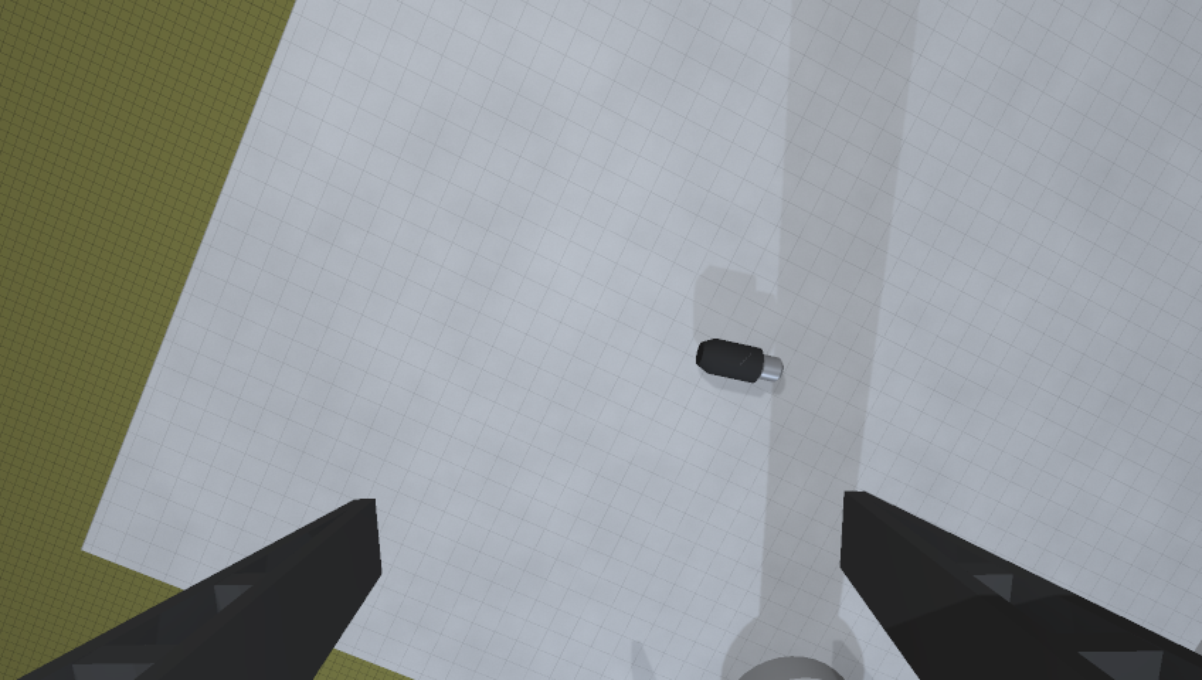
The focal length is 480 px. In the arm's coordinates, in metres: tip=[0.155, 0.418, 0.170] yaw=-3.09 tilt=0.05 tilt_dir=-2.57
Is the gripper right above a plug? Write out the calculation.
Plug: pixel (737, 361)
Where the gripper would land: (591, 370)
Offset right in the picture ≈ 0.079 m
Offset up in the picture ≈ 0.006 m
Picture right, in the arm's axes = (cos(yaw), sin(yaw)) = (cos(-3.09), sin(-3.09)) = (-0.999, -0.052)
Picture up, in the arm's axes = (-sin(yaw), cos(yaw)) = (0.052, -0.999)
Move = offset right · picture right + offset up · picture up = 0.079 · (-0.999, -0.052) + 0.006 · (0.052, -0.999) = (-0.079, -0.010) m
Target = tip + move = (0.155, 0.418) + (-0.079, -0.010) = (0.076, 0.408) m
Length of the move = √((-0.079)² + (-0.010)²) = 0.080 m
Lined up (within 0.02 m)? 0.080 ≥ 0.02, so no
